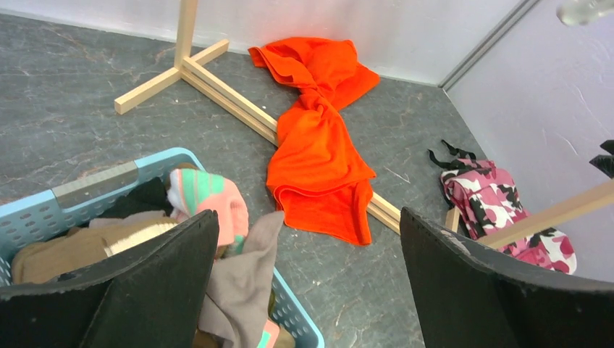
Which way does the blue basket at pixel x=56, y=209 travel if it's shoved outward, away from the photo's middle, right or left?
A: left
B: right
A
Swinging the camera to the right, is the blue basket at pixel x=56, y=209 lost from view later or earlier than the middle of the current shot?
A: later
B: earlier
B
